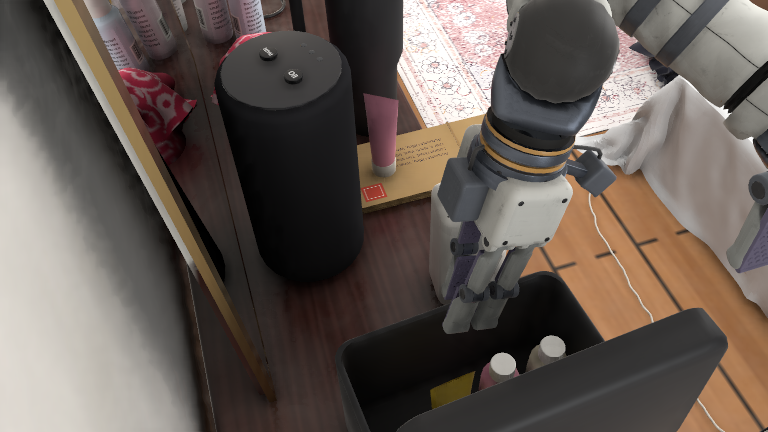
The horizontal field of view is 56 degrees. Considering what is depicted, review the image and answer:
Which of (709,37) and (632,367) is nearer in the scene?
(632,367)

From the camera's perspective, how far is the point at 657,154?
6.305 feet

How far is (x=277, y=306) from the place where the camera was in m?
0.839

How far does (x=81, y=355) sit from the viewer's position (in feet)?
1.332

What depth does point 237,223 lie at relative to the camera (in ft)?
3.020

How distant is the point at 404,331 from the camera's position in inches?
26.25

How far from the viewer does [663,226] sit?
185.6cm

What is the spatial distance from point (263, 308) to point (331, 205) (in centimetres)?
16.4

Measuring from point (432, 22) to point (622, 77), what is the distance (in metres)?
0.648

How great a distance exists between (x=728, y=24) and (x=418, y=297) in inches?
16.89

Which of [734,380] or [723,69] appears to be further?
[734,380]

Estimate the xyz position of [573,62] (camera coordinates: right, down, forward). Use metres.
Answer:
(0.111, -0.090, 0.423)

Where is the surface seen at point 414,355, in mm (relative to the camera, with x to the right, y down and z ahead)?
(30, 137, 710)

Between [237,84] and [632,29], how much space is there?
362 millimetres

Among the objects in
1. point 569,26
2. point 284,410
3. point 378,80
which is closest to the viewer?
point 569,26

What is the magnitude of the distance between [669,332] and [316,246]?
0.429 m

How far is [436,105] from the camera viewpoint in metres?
2.166

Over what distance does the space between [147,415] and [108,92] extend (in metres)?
0.248

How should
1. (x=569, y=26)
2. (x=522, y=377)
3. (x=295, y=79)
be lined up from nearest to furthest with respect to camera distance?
(x=569, y=26) → (x=522, y=377) → (x=295, y=79)

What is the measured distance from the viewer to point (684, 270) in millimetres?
1768

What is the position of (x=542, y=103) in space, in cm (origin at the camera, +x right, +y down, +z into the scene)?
(10.2, -7.2, 46.5)

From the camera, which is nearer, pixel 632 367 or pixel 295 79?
pixel 632 367

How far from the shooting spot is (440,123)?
2116 mm
